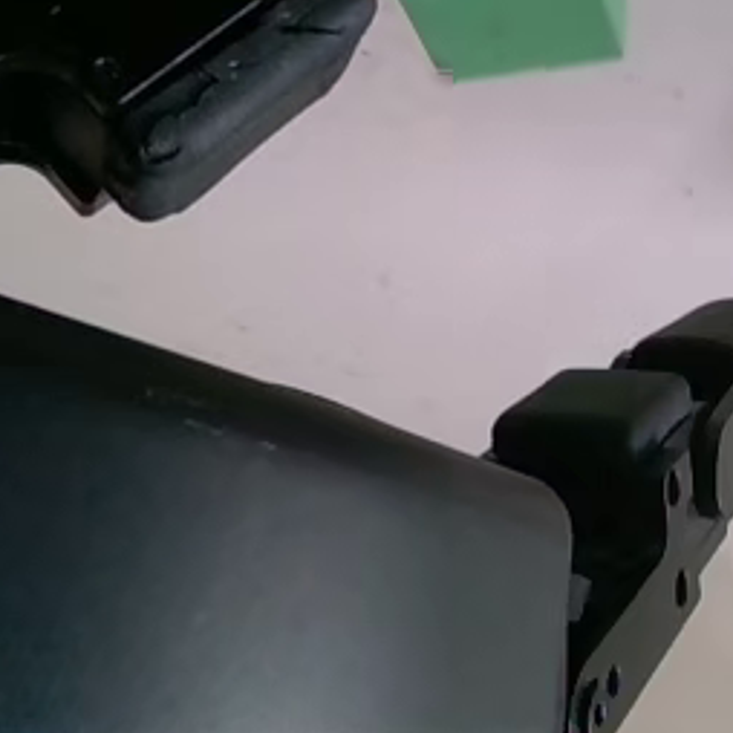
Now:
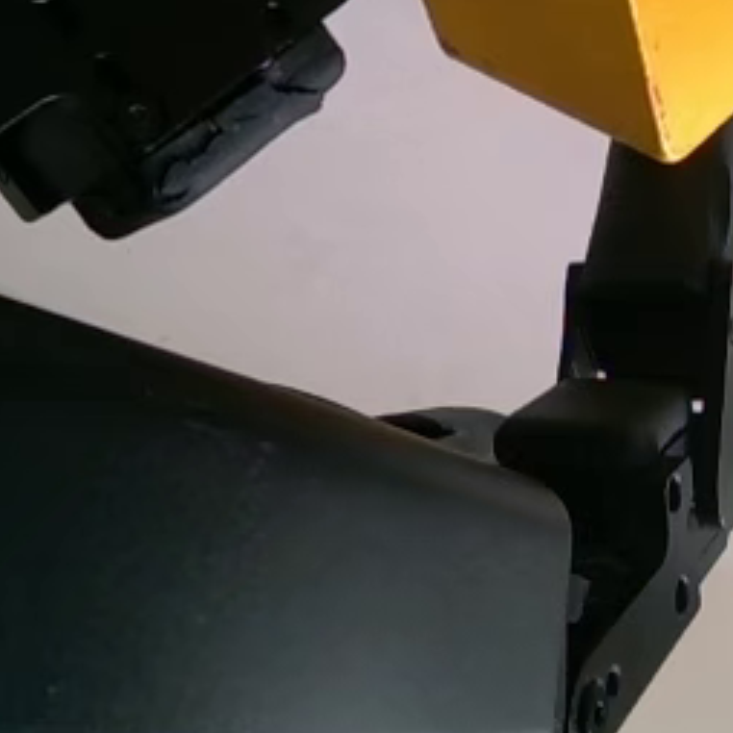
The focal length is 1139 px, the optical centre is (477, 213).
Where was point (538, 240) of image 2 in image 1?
out of view
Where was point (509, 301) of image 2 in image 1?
out of view
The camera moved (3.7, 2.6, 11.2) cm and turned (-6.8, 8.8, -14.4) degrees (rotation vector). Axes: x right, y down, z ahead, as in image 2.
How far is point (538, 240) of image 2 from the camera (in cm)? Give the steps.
Same point in image 1: out of view, so can't triangulate
Depth by eye ≈ 42.5 cm
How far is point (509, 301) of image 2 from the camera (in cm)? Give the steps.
Same point in image 1: out of view, so can't triangulate
Depth by eye ≈ 47.7 cm
